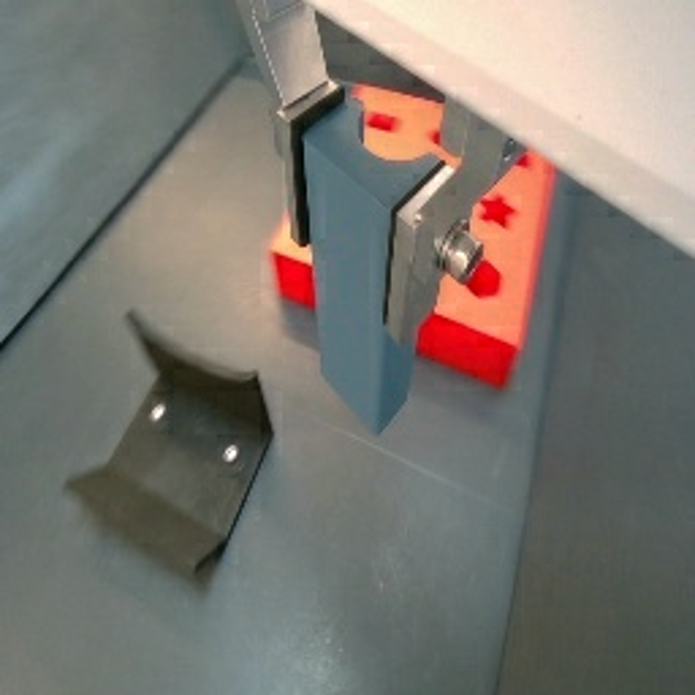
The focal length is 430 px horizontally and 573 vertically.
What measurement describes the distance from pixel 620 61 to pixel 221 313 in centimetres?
40.3

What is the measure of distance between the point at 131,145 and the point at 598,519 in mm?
566

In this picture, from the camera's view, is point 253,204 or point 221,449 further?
point 253,204

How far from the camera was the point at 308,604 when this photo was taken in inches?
12.05

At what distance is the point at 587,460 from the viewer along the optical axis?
30.3 cm

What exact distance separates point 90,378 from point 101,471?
0.298ft

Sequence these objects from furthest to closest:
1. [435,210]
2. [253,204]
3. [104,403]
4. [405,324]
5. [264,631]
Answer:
[253,204] → [104,403] → [264,631] → [405,324] → [435,210]

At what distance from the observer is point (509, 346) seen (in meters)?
0.340

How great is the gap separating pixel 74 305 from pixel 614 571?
0.503m

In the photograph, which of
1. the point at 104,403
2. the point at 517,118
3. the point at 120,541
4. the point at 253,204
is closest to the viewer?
the point at 517,118

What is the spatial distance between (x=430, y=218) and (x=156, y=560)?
31.0cm

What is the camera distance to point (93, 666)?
0.294 m

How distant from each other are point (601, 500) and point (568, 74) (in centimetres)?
27.9

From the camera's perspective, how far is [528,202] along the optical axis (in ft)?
1.338

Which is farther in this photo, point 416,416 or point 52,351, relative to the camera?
point 52,351

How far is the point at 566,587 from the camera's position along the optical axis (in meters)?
0.270

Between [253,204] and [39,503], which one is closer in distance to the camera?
[39,503]

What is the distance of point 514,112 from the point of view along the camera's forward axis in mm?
72

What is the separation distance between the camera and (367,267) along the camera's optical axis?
130 mm

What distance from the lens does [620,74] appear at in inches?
2.38

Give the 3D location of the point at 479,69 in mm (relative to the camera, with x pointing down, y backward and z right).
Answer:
(-37, -74, 25)

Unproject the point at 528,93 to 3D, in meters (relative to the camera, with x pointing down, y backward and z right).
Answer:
(-0.032, -0.070, 0.031)

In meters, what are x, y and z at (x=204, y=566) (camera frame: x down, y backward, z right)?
(0.125, -0.321, -0.102)
